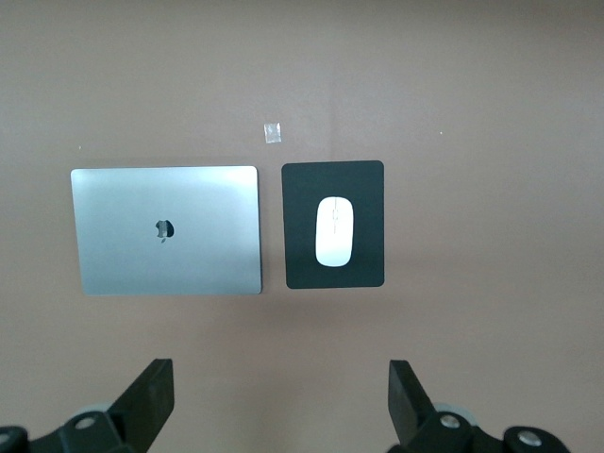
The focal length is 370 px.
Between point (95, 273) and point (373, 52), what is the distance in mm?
575

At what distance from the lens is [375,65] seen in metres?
0.56

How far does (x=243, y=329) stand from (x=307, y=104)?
0.39 metres

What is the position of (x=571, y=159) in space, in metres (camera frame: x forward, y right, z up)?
(0.573, 0.421, 0.113)

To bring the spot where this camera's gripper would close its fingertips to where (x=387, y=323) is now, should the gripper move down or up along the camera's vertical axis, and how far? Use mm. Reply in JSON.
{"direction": "down", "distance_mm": 95}

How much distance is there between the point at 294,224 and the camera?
0.60 m

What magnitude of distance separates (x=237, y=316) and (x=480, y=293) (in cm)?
41.2

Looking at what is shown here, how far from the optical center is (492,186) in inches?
22.91

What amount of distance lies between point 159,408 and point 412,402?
0.305 ft

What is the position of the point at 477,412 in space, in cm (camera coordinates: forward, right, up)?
(64.0, 30.4, -32.2)

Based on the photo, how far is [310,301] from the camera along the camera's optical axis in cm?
61.7

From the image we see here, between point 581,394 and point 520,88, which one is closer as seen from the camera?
point 520,88

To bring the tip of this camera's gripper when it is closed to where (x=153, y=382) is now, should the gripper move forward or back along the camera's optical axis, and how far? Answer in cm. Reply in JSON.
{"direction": "back", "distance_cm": 3.2}

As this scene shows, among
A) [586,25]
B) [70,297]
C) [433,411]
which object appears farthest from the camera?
[70,297]

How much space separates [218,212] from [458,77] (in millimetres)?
429

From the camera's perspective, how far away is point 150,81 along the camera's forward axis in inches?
22.45

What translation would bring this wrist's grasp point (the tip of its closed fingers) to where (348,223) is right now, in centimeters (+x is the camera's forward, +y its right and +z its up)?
(43.1, 8.1, 7.4)

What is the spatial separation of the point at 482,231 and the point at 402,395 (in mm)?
536

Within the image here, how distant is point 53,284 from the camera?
0.62 meters

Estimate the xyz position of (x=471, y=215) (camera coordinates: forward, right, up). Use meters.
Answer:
(0.589, 0.269, 0.024)

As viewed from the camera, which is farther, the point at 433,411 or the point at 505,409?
the point at 505,409

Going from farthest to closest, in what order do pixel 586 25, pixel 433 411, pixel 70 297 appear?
pixel 70 297 > pixel 586 25 > pixel 433 411

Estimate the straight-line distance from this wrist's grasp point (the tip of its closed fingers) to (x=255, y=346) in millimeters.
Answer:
493

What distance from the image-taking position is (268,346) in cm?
63.0

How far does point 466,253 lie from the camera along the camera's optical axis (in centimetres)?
59.9

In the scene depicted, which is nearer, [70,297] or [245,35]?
[245,35]

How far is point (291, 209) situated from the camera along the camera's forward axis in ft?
1.95
